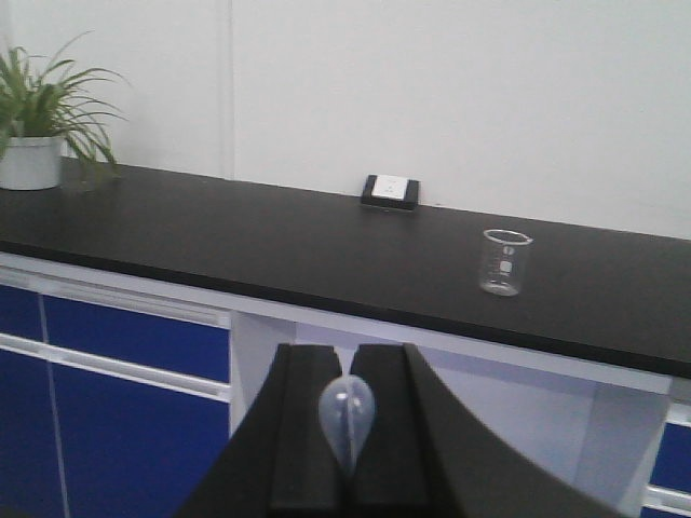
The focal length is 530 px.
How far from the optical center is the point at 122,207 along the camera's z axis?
1.219 metres

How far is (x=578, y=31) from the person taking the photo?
128.5cm

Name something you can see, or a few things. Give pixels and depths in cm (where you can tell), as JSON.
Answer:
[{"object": "transparent chemical", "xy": [346, 416]}, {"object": "black bench", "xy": [271, 253], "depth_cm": 100.1}]

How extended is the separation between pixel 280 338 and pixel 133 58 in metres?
1.027

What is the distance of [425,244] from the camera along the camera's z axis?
1.134 meters

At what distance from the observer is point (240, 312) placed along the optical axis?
0.925 metres

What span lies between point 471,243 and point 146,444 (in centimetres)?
77.3

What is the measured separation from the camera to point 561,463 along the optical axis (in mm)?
1185

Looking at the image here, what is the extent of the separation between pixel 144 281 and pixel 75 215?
0.337 metres

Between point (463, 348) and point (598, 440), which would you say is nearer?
point (463, 348)

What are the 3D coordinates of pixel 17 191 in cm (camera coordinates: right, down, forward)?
(-77.8, -12.0, 127.4)

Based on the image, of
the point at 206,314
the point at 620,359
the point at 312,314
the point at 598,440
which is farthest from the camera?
the point at 598,440

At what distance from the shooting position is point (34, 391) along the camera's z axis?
106.4 cm

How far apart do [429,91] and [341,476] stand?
1.410m

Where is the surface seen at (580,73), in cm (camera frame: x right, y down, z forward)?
(57.3, -41.1, 130.8)

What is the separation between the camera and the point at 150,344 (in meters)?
0.968

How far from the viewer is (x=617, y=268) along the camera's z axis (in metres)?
1.076

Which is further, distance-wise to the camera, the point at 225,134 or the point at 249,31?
the point at 225,134
